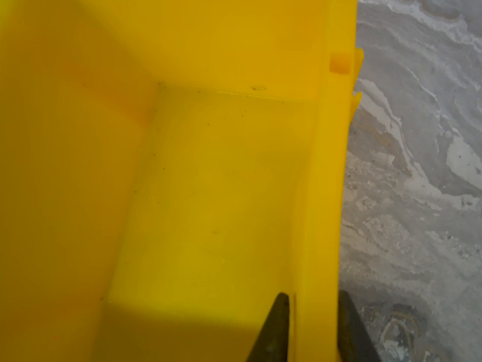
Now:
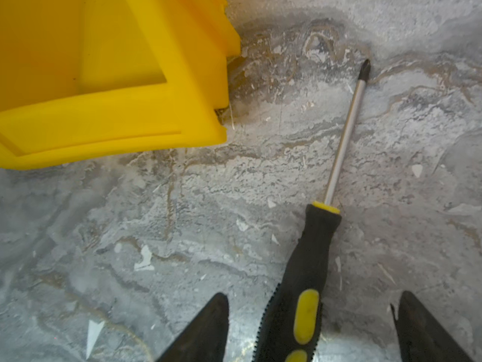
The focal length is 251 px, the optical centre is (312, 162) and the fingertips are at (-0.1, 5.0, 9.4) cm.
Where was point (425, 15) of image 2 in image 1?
out of view
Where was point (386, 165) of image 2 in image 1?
out of view
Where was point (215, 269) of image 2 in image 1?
out of view
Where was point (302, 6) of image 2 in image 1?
[386, 283]
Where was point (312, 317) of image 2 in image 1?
out of view
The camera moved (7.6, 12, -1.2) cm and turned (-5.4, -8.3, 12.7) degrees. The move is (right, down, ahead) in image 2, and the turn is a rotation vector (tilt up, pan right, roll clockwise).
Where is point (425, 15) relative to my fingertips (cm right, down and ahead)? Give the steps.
Same point in image 1: out of view, so can't triangulate
Depth by eye ≈ 13.2 cm
Right of the camera ≈ 6.0 cm
Down from the camera ≈ -7.3 cm
Offset = (right, down, depth) - fingertips = (6.0, -7.3, 13.2) - (-0.1, 5.0, 9.4) = (6.1, -12.3, 3.8) cm
Between the fingers? no
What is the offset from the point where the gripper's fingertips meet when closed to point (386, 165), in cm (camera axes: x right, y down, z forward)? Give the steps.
Same point in image 1: out of view, so can't triangulate
Depth by eye ≈ 12.6 cm
Right of the camera = (x - centre x) * depth / focal length = (386 - 312) * 12.6 / 251 = 3.7 cm
Down from the camera = (y - centre y) * depth / focal length = (165 - 162) * 12.6 / 251 = 0.2 cm
Offset = (right, down, depth) - fingertips = (3.7, 0.2, 12.6) - (-0.1, 5.0, 9.4) = (3.8, -4.8, 3.2) cm
Between the fingers? no
